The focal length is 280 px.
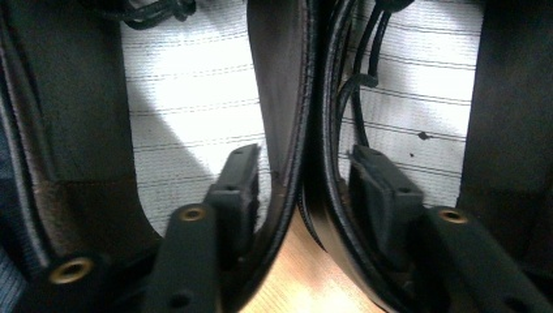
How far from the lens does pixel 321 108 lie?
0.070m

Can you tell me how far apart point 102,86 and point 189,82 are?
4.9 centimetres

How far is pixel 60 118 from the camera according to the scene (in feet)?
0.295

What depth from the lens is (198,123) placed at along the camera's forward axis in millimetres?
152

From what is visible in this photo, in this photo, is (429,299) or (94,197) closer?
(429,299)

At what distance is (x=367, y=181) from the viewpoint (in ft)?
0.256

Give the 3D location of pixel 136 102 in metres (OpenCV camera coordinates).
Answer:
(-0.067, -0.026, 0.136)

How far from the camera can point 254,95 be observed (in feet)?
0.495

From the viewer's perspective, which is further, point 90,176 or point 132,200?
point 132,200

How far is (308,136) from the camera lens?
0.072m

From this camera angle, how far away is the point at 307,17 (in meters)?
0.068

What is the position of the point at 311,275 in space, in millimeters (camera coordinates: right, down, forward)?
(20, 69, 163)

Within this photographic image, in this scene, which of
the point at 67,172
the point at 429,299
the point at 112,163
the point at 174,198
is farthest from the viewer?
the point at 174,198

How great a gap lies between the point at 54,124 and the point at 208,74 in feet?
0.264

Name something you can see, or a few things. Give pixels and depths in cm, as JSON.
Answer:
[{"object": "pale insoles", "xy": [189, 98], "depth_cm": 15.2}]

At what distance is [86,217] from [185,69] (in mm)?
91

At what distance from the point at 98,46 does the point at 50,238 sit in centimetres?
7.5

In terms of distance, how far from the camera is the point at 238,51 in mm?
151
